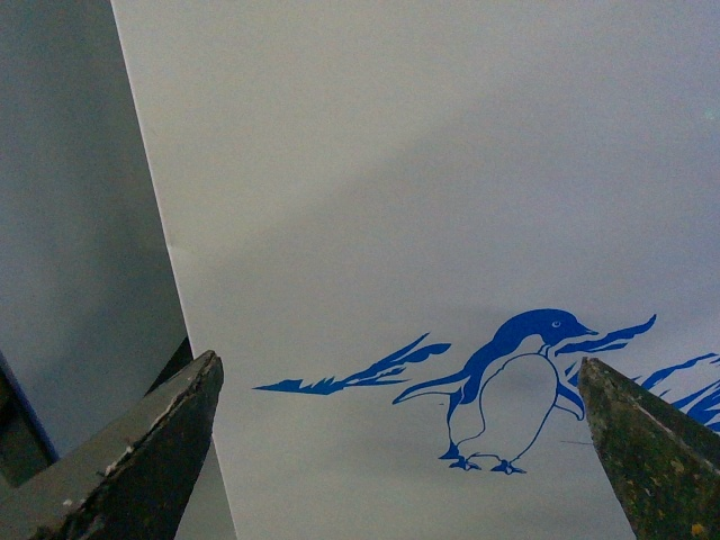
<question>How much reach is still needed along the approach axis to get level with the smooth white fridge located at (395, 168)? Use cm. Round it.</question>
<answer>11 cm.</answer>
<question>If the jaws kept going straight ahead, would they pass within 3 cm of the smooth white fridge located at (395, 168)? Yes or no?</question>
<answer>Yes.</answer>
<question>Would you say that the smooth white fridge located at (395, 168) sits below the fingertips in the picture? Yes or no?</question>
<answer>No.</answer>
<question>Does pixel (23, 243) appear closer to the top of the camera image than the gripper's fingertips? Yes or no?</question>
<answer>Yes.</answer>
